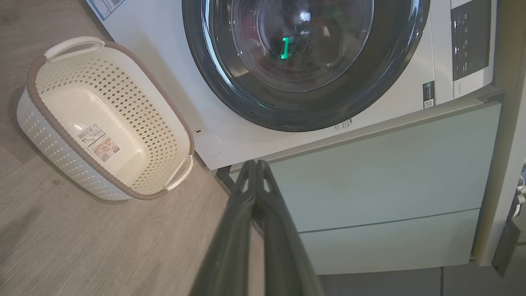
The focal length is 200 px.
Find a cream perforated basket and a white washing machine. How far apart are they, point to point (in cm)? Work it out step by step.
Cream perforated basket: at (101, 121), depth: about 46.5 cm
White washing machine: at (282, 72), depth: about 50.0 cm
Gap across the image: about 44.4 cm
Depth gap = 50.0 - 46.5 = 3.5 cm
Straight-line distance = sqrt(gap across the image^2 + depth gap^2) = sqrt(44.4^2 + 3.5^2) = 44.5 cm
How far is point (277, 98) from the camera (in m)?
0.505
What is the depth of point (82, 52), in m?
0.350
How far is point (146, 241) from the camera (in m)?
0.490
